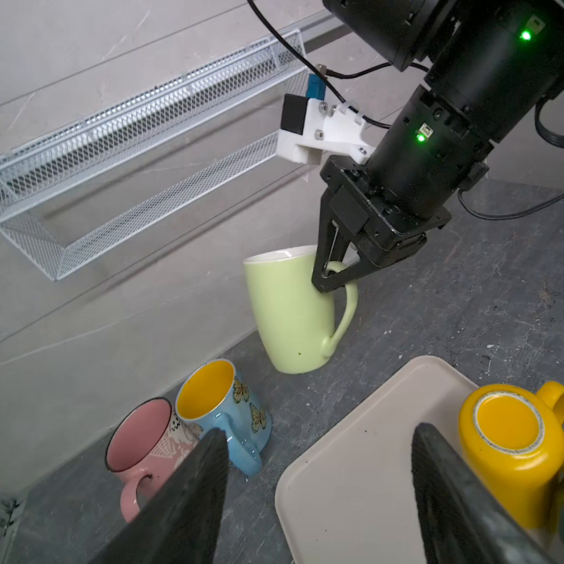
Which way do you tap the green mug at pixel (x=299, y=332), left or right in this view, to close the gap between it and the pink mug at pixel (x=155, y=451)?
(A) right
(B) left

B

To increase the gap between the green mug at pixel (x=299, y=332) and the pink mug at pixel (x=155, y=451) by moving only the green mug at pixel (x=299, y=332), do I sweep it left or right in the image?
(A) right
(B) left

A

